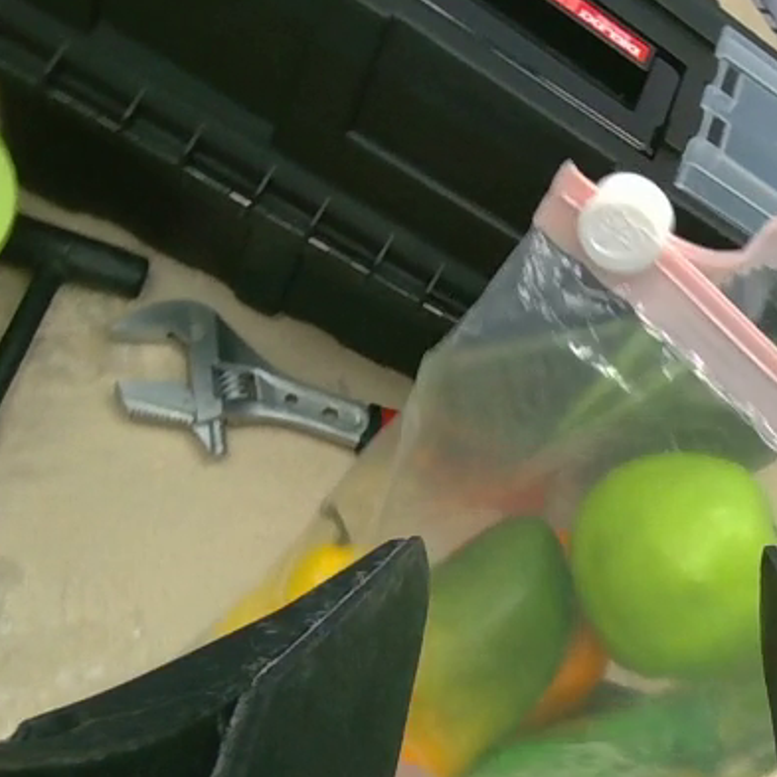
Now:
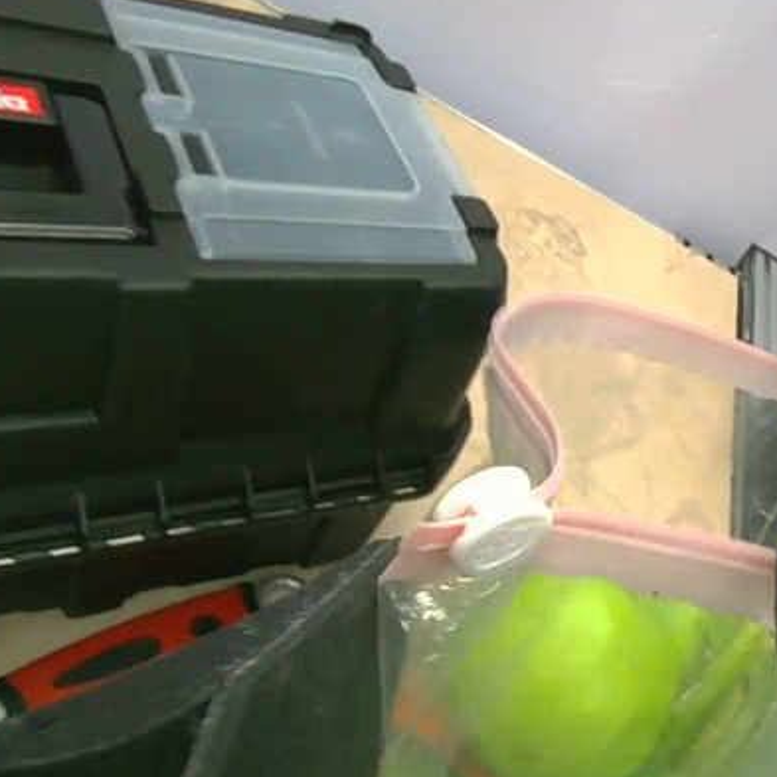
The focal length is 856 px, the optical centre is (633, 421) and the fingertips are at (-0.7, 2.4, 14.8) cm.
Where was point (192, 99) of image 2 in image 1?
[737, 103]
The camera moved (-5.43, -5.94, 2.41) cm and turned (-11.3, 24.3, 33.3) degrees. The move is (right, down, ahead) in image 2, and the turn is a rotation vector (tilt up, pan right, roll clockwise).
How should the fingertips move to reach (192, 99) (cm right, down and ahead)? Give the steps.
Same point in image 1: (737, 103)
Lens distortion: small
With the camera's turn undone = (737, 103) rotated by (11.3, -24.3, -33.3) degrees = (83, -31)
Shift in y = -31 - 99 = -130 px
Pixels from centre = -31 - 421 = -452 px
Depth = (focal length · move down - pixels from centre · move ahead) / shift = (856 · (-5.94) - (-452) · 2.41) / (-130) = (-5084.64 - (-1089.32)) / (-130) = -3995.32 / (-130) = 30.7 cm
Right of the camera ≈ -16.0 cm
Down from the camera ≈ -11.7 cm
Offset = (right, down, depth) - fingertips = (-16.0, -11.7, 30.7) - (-0.7, 2.4, 14.8) = (-15.3, -14.1, 15.9) cm
Would closing now pinch that exact spot? no
